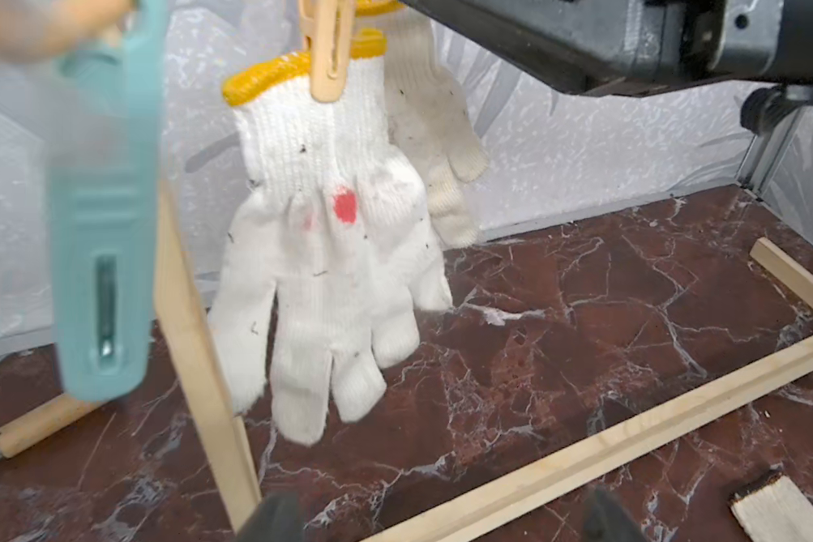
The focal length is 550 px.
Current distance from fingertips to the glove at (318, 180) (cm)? 11.4 cm.
